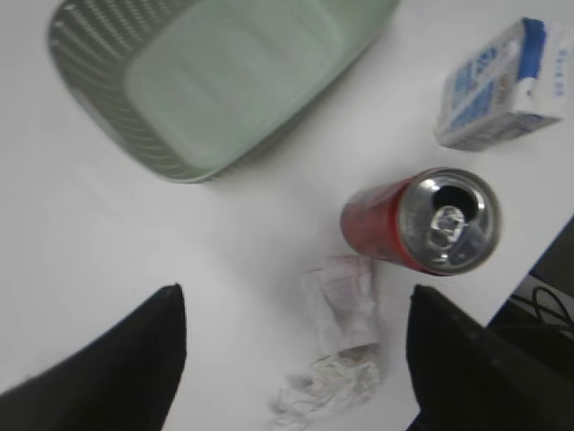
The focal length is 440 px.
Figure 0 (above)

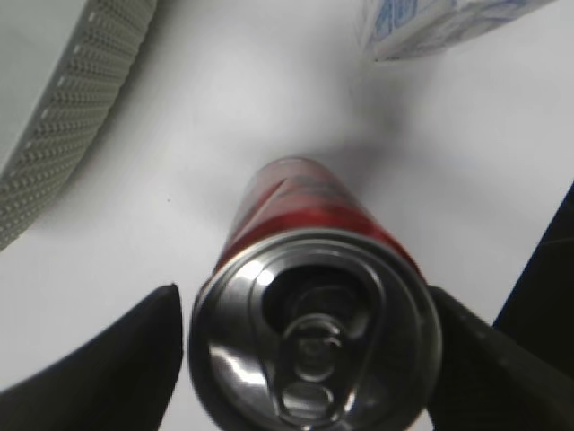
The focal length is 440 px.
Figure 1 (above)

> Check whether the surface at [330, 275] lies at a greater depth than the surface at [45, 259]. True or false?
False
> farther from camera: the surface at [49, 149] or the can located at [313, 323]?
surface at [49, 149]
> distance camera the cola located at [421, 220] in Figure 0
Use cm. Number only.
22.0
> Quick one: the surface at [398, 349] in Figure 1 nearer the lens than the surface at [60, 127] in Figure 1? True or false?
True
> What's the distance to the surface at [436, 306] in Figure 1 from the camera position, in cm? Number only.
10.2
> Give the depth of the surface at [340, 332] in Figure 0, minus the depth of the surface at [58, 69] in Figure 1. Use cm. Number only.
22.1
